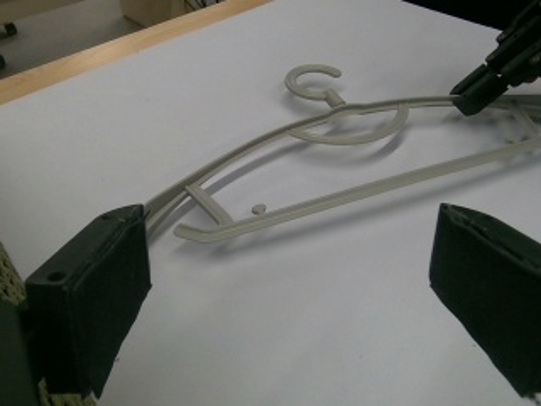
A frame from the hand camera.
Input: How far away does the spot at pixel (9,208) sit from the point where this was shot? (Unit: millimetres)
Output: about 270 millimetres
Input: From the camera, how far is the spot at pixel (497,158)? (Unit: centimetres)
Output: about 32.8 centimetres
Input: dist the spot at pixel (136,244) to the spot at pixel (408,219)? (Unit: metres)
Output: about 0.237 metres
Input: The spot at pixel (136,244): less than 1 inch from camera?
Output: no
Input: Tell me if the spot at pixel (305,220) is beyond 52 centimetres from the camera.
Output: no
